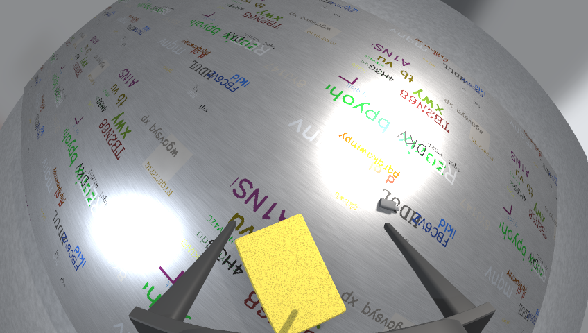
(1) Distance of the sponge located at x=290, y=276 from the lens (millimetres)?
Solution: 192 millimetres
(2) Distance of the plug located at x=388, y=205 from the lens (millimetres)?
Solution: 247 millimetres
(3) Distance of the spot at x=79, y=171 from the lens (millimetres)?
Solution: 246 millimetres
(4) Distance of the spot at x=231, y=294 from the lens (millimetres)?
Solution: 206 millimetres
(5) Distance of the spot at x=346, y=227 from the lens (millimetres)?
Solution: 243 millimetres
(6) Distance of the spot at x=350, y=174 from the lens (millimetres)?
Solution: 269 millimetres
